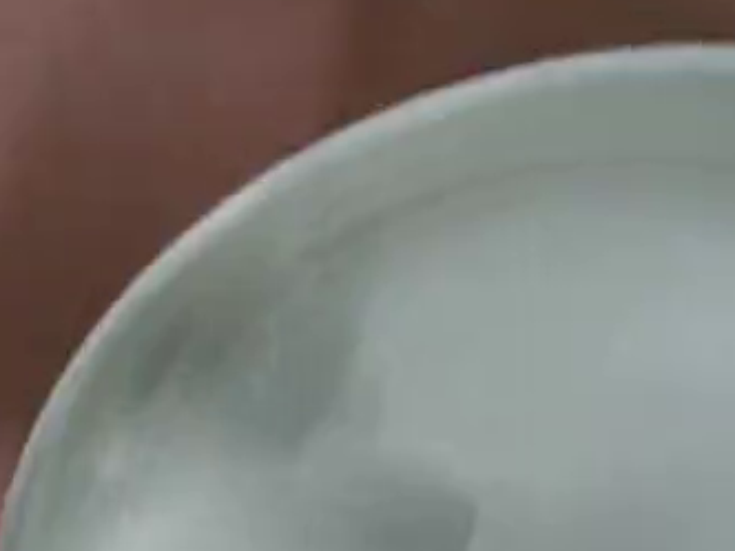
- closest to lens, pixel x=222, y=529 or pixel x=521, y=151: Pixel x=521, y=151
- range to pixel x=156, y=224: 13.6 cm
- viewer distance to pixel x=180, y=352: 13.2 cm
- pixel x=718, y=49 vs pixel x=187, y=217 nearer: Pixel x=718, y=49
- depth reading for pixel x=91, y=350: 11.9 cm
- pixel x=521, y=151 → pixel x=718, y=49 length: 2.8 cm
